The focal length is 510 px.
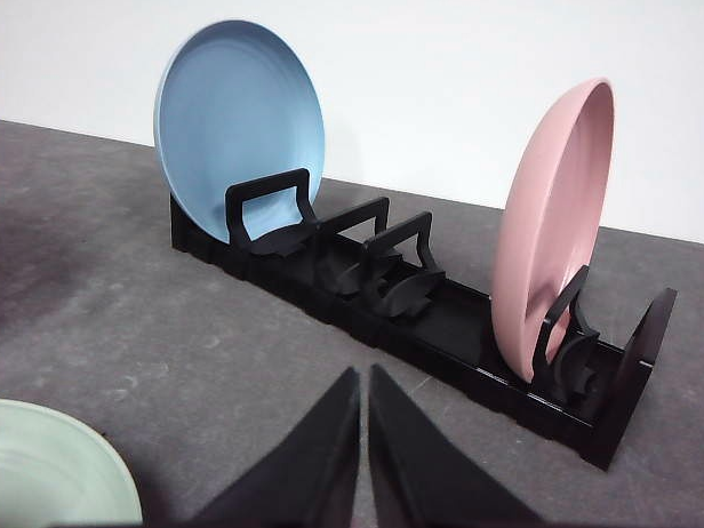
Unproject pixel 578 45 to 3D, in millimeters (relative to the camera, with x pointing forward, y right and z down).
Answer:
(615, 272, -263)

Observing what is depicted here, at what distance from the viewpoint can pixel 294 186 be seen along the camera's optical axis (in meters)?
0.509

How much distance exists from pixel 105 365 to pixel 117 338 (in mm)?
29

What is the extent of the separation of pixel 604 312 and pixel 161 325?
1.295 feet

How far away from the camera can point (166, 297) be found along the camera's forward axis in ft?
1.377

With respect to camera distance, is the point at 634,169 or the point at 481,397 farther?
the point at 634,169

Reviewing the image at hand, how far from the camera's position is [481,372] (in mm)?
339

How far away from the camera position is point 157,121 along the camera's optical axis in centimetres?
40.3

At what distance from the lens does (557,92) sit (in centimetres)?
64.3

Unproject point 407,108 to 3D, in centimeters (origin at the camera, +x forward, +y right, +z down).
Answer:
(68.8, 7.4, -20.9)

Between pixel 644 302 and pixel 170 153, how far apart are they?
18.52 inches

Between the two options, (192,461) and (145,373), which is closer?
(192,461)

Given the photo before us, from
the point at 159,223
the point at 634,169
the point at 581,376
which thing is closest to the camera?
the point at 581,376

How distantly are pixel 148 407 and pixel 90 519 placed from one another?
0.084 meters

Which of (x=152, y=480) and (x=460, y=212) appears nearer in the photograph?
(x=152, y=480)

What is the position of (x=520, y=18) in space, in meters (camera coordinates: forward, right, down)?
(0.616, 0.202, -0.294)

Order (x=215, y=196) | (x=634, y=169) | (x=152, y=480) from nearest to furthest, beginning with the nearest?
(x=152, y=480) < (x=215, y=196) < (x=634, y=169)

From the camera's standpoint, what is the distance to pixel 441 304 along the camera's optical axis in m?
0.453

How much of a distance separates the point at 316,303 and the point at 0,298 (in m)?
0.235

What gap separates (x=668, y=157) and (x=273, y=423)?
607 millimetres

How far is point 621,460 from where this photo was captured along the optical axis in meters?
0.319

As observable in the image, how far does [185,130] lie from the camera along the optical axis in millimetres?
439

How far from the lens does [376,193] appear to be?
2.365ft
